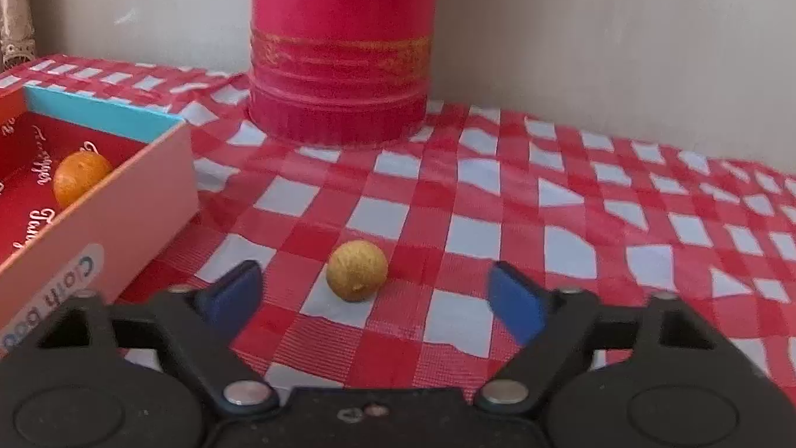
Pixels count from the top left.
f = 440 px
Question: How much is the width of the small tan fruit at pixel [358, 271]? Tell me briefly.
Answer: I'd estimate 2.6 cm.

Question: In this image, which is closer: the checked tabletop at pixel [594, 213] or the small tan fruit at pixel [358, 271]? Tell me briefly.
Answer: The small tan fruit, by the look of it.

